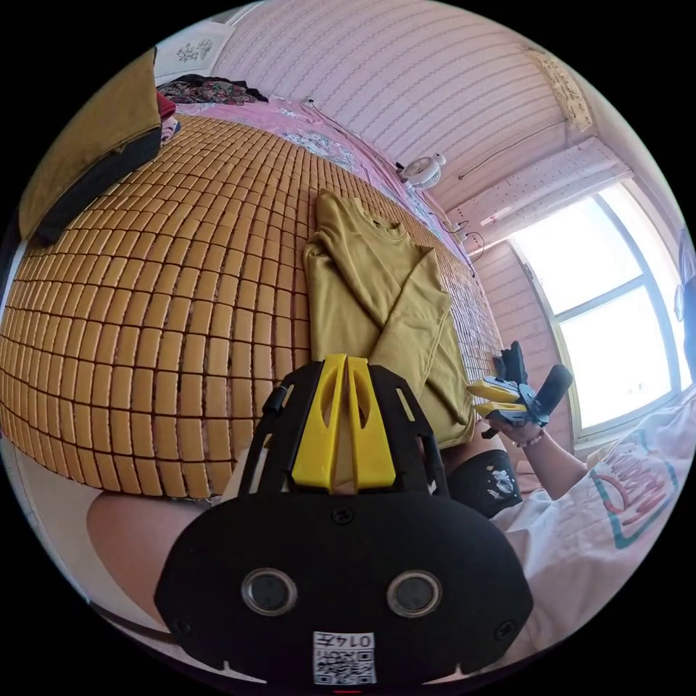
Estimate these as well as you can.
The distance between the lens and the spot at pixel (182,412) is thirteen centimetres.
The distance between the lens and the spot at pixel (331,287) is twenty-eight centimetres.
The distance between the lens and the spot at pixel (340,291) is twenty-nine centimetres.
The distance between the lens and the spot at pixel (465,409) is forty-one centimetres.
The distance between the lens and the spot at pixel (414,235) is sixty-two centimetres.
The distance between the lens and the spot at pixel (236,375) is eighteen centimetres.
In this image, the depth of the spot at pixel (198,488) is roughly twelve centimetres.
